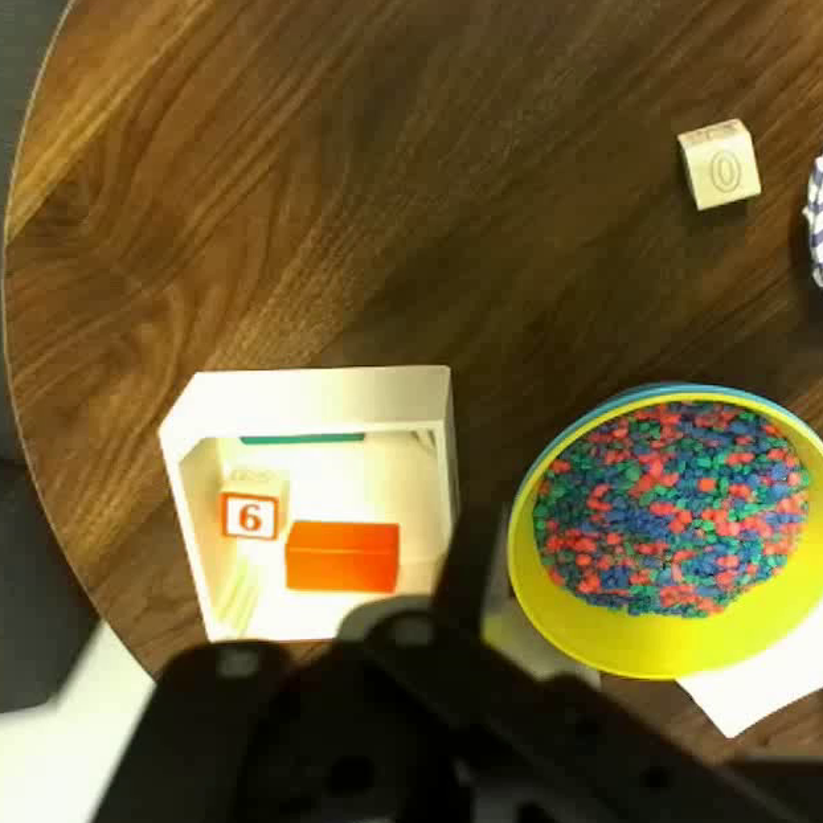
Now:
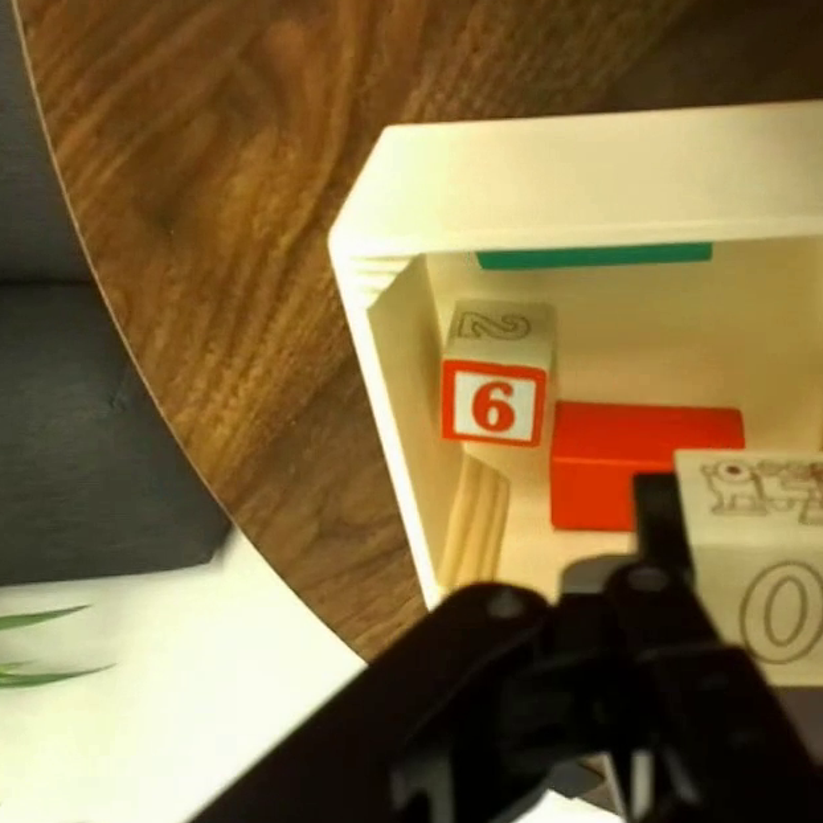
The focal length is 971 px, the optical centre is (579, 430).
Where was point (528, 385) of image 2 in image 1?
[268, 505]
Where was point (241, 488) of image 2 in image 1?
[99, 576]
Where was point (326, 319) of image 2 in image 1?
[158, 472]
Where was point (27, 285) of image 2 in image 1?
out of view
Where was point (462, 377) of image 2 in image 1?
[232, 501]
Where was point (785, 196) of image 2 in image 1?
[378, 413]
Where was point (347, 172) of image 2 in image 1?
[174, 394]
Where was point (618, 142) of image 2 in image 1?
[312, 384]
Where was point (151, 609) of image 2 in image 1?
out of view
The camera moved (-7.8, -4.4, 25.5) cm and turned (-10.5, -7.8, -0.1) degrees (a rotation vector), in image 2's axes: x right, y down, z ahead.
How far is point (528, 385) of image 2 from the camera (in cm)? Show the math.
Match in image 1: (268, 505)
Lens distortion: small
Corrected for the turn = (268, 505) rotated by (10.5, 7.8, 0.1) degrees = (408, 326)
Parallax in x = 408 - 528 = -120 px
Pixels from centre = 408 - 579 = -171 px
Depth = (focal length × move right - pixels from centre × move ahead) / parallax = (971 × (-7.8) - (-171) × 25.5) / (-120) = (-7573.8 - (-4360.5)) / (-120) = -3213.3 / (-120) = 26.8 cm
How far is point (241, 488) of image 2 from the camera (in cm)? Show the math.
Match in image 1: (99, 576)
Lens distortion: small
Corrected for the turn = (99, 576) rotated by (10.5, 7.8, 0.1) degrees = (258, 393)
Parallax in y = 393 - 488 = -95 px
Pixels from centre = 393 - 430 = -37 px
Depth = (focal length × move down - pixels from centre × move ahead) / parallax = (971 × (-4.4) - (-37) × 25.5) / (-95) = (-4272.4 - (-943.5)) / (-95) = -3328.9 / (-95) = 35.0 cm
